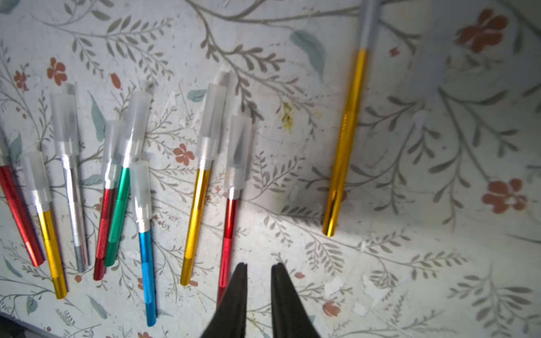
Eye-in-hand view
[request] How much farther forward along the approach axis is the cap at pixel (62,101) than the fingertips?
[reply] 67 millimetres.
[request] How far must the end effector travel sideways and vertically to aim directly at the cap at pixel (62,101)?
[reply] Adjust 134 millimetres to the left and 67 millimetres up.
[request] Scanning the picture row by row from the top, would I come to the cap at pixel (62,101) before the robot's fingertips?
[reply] Yes.
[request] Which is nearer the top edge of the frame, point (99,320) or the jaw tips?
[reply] The jaw tips are closer to the top edge than point (99,320).
